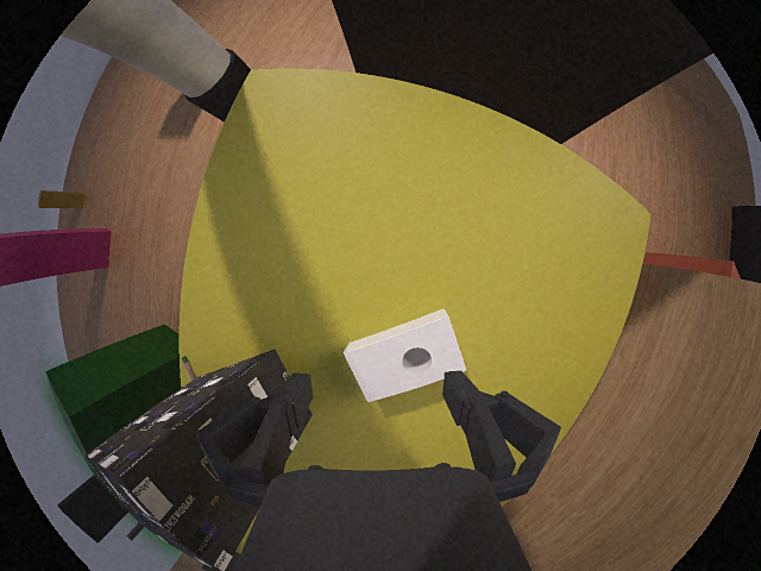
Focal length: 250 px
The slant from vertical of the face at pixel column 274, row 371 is 0°.
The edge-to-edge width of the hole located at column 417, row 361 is 2.6 centimetres.
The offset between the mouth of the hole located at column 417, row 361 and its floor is 2.2 centimetres.
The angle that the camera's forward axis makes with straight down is 10°.
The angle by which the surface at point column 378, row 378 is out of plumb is 90°.
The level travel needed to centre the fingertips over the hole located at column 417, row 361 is 3.1 centimetres.
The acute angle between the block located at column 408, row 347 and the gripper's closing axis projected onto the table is 22°.
